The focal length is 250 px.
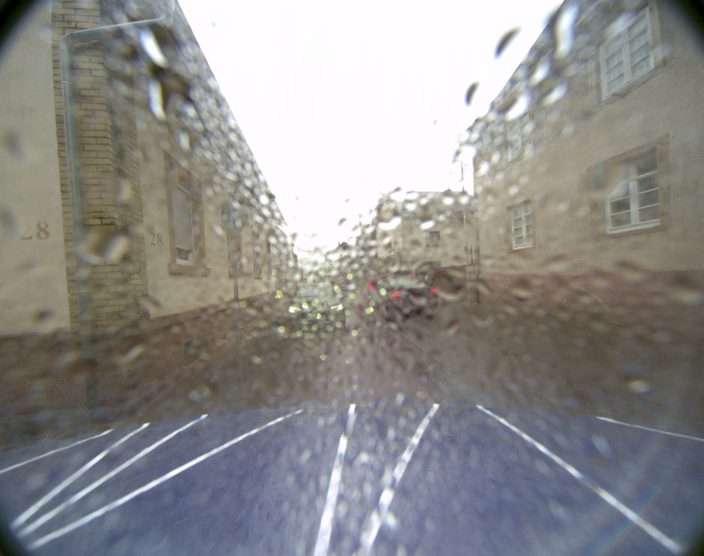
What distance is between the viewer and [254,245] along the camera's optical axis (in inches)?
417

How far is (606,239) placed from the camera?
5632 millimetres

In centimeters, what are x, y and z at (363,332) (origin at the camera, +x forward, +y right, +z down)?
(754, 32, 159)

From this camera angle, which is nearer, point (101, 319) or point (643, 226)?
point (101, 319)

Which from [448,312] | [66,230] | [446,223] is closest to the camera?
[66,230]

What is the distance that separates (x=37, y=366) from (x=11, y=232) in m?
1.53

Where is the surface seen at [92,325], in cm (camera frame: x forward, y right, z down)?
(284, -299, 51)

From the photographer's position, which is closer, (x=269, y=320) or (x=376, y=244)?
(x=269, y=320)

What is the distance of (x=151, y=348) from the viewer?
3552 mm

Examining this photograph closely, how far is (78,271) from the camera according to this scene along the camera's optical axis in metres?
2.82

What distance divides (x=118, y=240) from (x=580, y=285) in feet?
29.7

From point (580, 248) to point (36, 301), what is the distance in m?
9.80

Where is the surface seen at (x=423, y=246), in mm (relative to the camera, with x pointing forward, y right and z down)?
(20882, 5880, -2857)

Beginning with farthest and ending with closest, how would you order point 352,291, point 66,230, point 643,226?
point 352,291
point 643,226
point 66,230

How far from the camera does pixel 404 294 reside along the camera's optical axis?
7.68m

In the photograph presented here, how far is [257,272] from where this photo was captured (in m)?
10.2

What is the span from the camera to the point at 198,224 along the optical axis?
5.29m

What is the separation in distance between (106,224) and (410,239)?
19.6 metres

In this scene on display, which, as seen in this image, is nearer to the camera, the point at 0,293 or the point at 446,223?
the point at 0,293

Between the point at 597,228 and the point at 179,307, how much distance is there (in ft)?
29.4

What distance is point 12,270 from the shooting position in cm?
276

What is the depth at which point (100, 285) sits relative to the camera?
2833 mm

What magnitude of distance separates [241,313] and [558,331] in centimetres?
862
